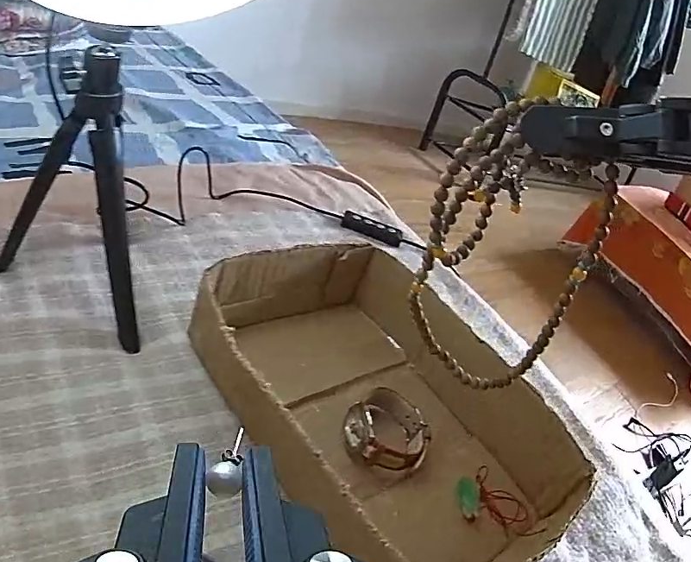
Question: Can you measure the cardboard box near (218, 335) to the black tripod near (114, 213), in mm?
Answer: About 108 mm.

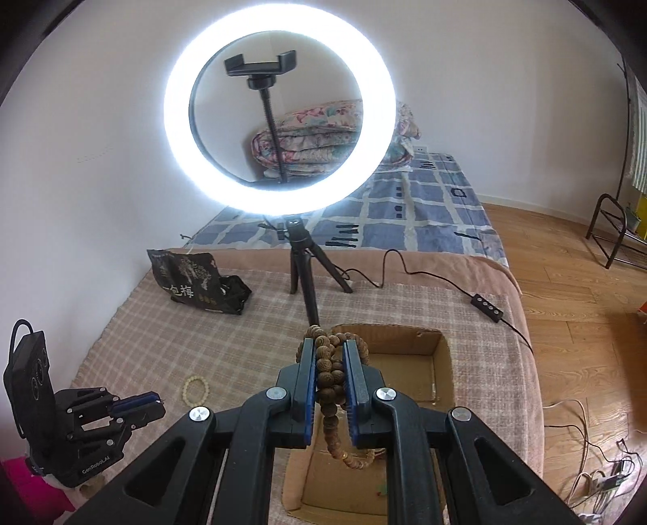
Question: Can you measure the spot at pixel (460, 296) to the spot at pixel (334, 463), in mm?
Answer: About 362 mm.

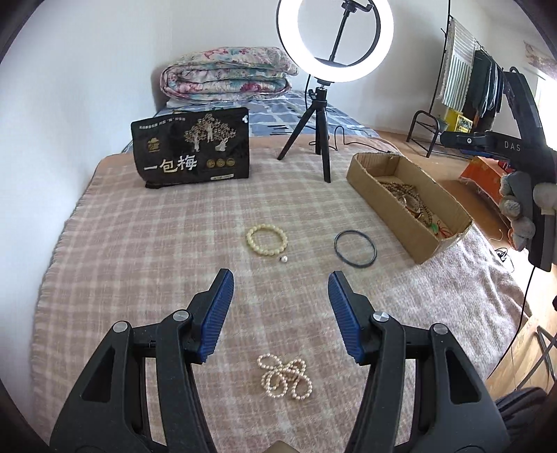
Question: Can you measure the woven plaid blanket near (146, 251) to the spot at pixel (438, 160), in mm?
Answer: About 2248 mm.

